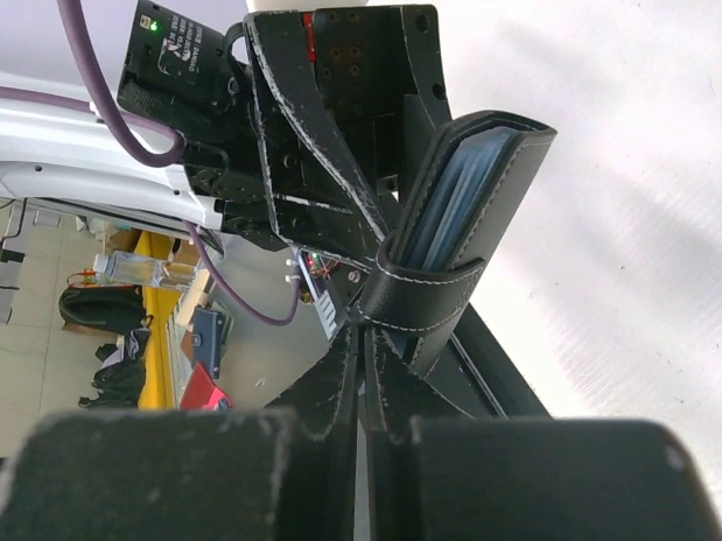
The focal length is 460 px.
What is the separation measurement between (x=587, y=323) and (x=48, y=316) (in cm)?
312.4

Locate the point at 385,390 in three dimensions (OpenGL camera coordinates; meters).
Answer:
(0.005, -0.023, -0.087)

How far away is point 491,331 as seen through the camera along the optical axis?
355 mm

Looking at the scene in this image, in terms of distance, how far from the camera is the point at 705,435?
237 mm

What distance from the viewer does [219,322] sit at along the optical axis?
70.9 cm

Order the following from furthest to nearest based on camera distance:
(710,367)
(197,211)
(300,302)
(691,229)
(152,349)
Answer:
1. (152,349)
2. (300,302)
3. (197,211)
4. (691,229)
5. (710,367)

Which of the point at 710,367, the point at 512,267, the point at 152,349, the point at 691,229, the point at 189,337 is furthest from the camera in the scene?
the point at 152,349

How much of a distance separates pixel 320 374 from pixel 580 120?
0.318 metres

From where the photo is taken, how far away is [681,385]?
0.818 feet

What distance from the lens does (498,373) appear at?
344 millimetres

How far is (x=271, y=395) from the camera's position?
0.589 meters

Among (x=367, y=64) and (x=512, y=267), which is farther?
(x=512, y=267)

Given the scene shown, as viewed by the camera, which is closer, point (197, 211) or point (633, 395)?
point (633, 395)

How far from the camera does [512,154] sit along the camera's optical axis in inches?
4.38

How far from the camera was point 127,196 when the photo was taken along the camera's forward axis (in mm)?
423

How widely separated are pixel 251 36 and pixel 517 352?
26.8cm

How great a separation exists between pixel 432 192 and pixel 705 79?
26.3 cm

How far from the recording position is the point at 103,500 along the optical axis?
0.030 m

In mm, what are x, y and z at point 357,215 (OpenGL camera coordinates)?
(-1, 22, -183)

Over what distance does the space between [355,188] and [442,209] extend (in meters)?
0.065

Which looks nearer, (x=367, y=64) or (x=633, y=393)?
(x=367, y=64)

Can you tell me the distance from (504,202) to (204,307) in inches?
28.67

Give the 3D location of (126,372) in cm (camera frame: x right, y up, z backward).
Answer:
(-124.2, -54.2, -240.9)
